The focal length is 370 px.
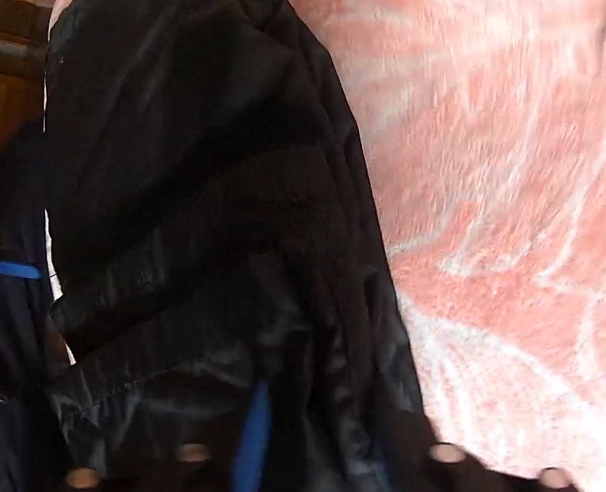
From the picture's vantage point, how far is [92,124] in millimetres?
218

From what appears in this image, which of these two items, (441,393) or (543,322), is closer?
(543,322)

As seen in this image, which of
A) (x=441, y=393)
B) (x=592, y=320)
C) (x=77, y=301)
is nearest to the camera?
(x=592, y=320)

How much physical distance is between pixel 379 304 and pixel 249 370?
6.2 cm

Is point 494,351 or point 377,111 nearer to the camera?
point 494,351

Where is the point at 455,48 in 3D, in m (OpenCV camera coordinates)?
(0.073, -0.102, 0.153)

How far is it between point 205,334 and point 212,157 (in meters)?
0.089

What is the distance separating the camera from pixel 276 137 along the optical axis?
17.5 cm

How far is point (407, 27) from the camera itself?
6.47 inches

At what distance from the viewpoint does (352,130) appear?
0.563ft

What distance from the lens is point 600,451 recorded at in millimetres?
107

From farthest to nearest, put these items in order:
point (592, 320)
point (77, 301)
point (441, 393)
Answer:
point (77, 301) → point (441, 393) → point (592, 320)

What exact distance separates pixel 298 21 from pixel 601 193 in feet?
0.604

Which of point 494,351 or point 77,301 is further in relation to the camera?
point 77,301

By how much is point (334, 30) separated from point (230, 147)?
9.2 cm

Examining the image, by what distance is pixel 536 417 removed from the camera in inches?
5.00

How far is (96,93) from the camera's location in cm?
21.8

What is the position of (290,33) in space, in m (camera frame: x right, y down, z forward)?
(-0.008, -0.125, 0.188)

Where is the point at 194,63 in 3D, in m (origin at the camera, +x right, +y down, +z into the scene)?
(-0.061, -0.105, 0.182)

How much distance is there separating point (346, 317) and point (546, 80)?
14.6cm

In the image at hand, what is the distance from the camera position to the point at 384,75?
0.561 ft

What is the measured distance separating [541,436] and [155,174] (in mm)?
238

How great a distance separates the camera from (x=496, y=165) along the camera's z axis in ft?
0.475
